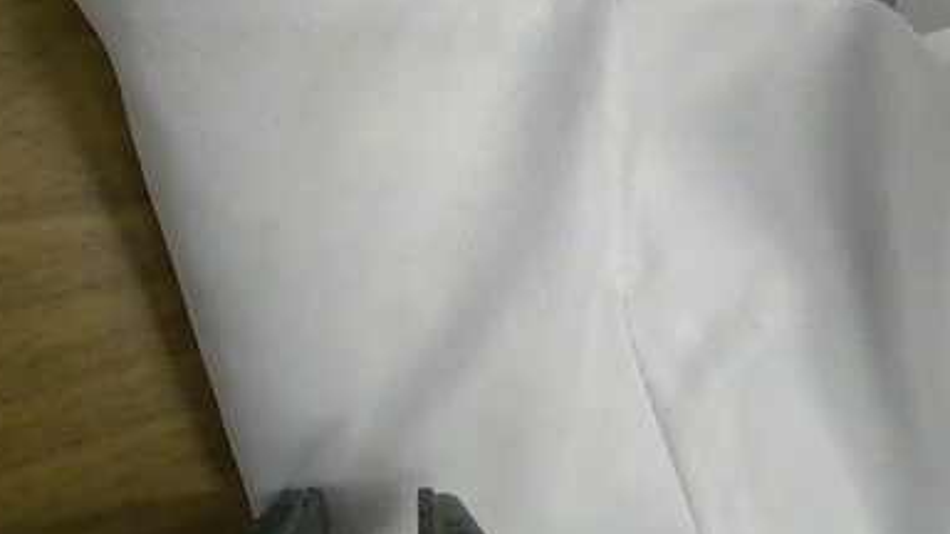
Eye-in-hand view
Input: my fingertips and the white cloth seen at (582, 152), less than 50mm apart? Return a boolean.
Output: False
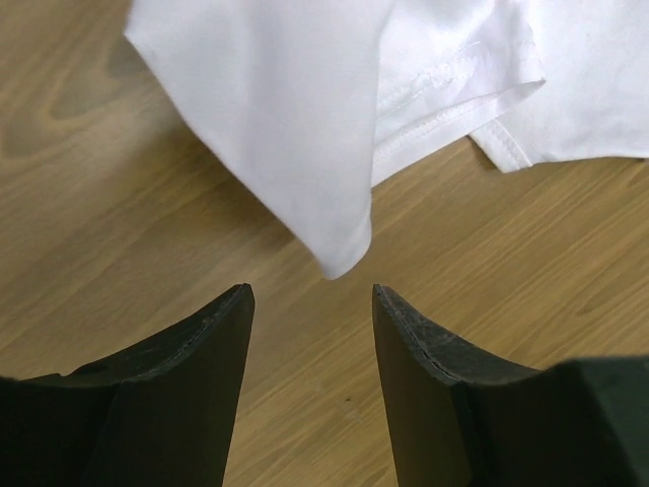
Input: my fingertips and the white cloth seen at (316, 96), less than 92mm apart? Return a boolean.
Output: True
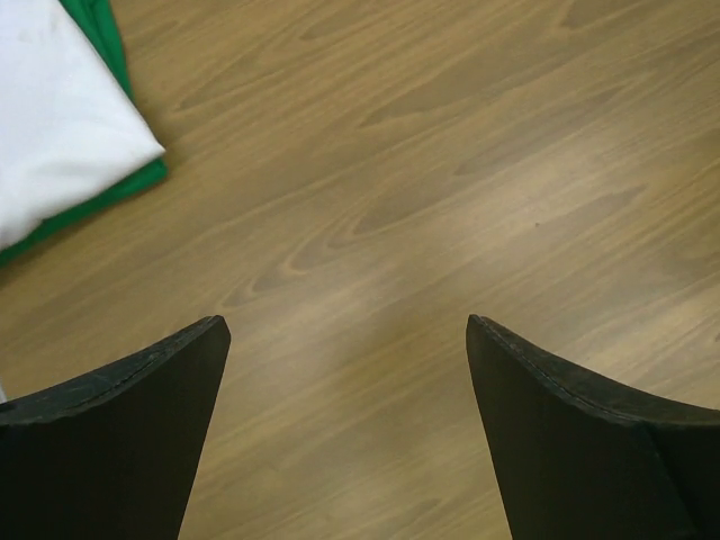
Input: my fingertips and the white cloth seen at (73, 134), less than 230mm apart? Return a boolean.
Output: False
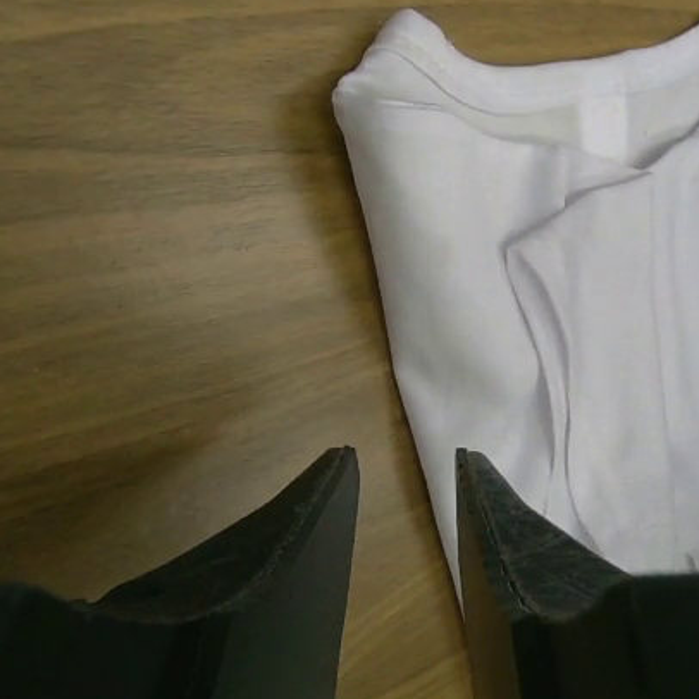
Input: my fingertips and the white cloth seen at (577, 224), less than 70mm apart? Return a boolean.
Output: False
